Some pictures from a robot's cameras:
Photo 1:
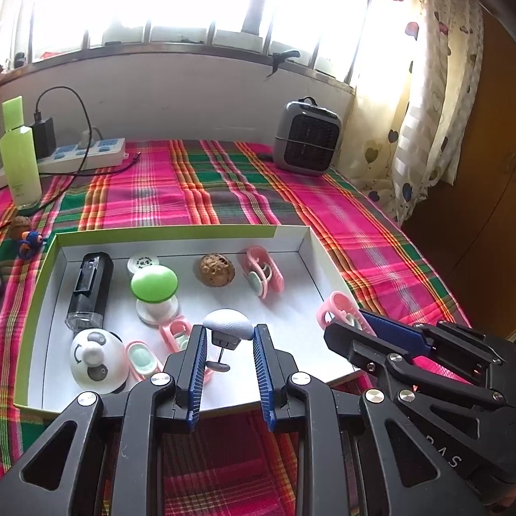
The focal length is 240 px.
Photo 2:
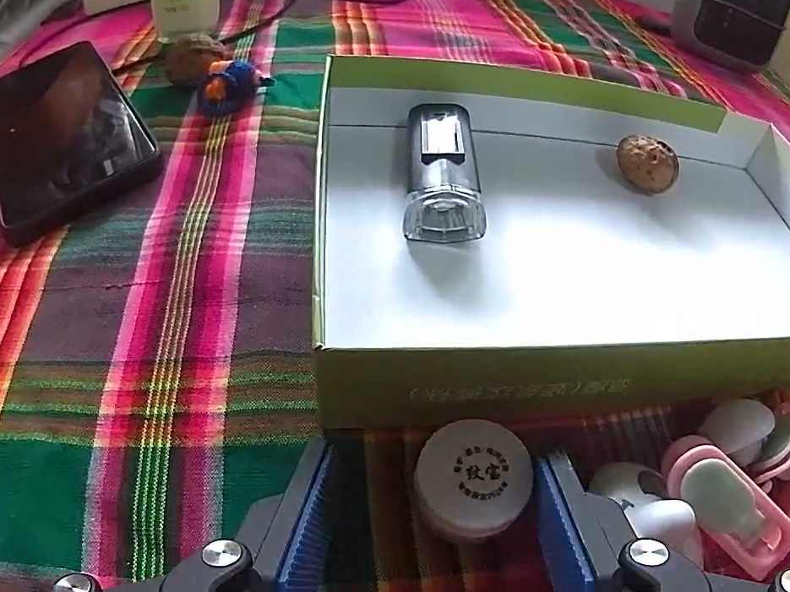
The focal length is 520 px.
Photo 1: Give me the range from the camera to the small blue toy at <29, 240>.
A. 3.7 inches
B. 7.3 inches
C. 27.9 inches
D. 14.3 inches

B.

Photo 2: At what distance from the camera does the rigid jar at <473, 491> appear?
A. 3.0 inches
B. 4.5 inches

B.

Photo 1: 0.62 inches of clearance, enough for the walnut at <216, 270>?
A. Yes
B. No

B.

